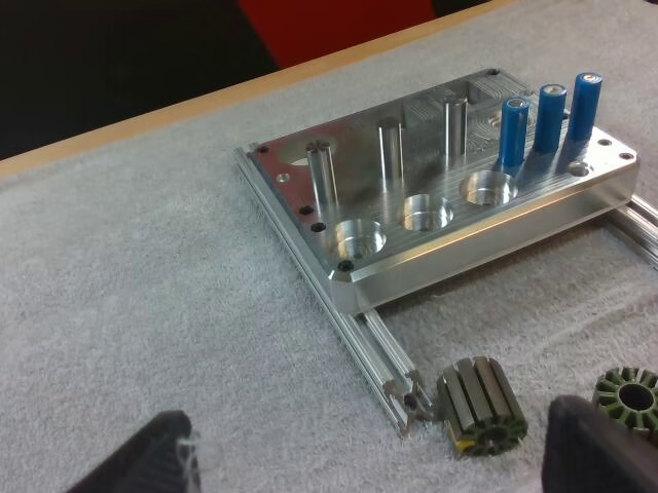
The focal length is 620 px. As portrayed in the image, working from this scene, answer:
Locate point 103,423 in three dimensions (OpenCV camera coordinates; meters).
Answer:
(-0.150, 0.105, 0.397)

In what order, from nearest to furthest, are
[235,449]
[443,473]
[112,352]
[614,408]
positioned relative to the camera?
[614,408] < [443,473] < [235,449] < [112,352]

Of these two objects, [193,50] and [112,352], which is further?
[193,50]

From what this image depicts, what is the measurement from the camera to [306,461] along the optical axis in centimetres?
36.2

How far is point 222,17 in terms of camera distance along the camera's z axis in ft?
3.262

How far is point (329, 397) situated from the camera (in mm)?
393

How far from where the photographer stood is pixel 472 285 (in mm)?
452

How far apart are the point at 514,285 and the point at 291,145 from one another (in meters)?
0.212

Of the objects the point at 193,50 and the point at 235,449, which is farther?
the point at 193,50

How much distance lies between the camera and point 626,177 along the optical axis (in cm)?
44.8

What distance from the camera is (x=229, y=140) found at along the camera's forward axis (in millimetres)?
642

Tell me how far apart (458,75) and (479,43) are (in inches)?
3.25

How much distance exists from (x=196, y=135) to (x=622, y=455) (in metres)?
0.627

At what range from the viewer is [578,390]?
0.377 metres

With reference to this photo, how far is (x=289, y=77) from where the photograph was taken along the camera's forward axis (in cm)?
73.6

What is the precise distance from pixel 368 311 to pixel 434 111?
0.672 ft

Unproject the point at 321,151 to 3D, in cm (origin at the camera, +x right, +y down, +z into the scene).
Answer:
(-1.4, -7.2, 42.4)

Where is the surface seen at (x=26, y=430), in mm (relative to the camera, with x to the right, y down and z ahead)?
(-200, 110, 400)

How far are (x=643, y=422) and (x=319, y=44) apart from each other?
3.018ft

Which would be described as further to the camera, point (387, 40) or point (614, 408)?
point (387, 40)

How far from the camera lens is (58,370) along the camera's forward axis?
0.434 meters

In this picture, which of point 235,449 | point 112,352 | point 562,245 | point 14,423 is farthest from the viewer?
point 562,245

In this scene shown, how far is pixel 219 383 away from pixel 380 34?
2.901 feet
